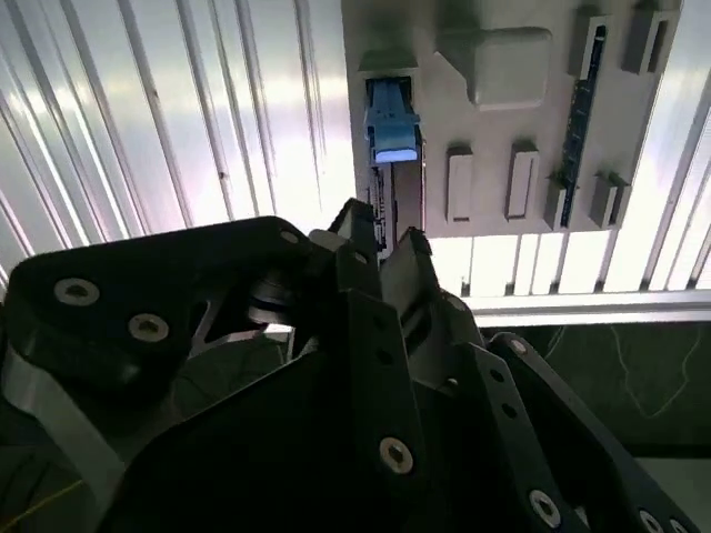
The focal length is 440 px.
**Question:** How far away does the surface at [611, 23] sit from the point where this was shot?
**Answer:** About 28.0 cm from the camera.

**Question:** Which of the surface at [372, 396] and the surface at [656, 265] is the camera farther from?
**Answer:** The surface at [656, 265], I'd say.

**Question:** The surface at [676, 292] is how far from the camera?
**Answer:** About 39.6 cm from the camera.

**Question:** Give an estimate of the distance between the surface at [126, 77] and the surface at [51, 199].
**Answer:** 13.6 cm

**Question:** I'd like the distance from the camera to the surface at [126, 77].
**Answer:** 32.0 cm, roughly.

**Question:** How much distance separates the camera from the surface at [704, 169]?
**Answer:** Somewhere near 33.5 cm.

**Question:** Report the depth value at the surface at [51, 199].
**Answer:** Maybe 37.6 cm.

